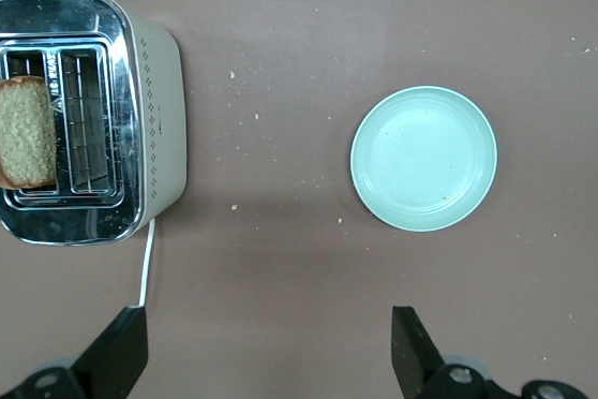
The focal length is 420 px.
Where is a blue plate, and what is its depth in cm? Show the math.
Location: (423, 150)
Endpoints: (358, 191), (490, 125)
Size in pixels = sqrt((490 - 358)^2 + (191 - 125)^2) = 148 px
Physical size: about 19.6 cm
Depth = focal length * physical size / size in pixels = 420 * 19.6 / 148 = 55.6 cm
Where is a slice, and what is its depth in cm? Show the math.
Location: (13, 116)
Endpoints: (7, 80), (21, 188)
Size in pixels = sqrt((21 - 7)^2 + (188 - 80)^2) = 109 px
Physical size: about 9.9 cm
Depth = focal length * physical size / size in pixels = 420 * 9.9 / 109 = 38.1 cm
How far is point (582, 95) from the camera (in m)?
0.566
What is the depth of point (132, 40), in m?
0.396
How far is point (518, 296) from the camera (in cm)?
60.4
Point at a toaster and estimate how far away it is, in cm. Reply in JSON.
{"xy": [108, 64], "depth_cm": 38.7}
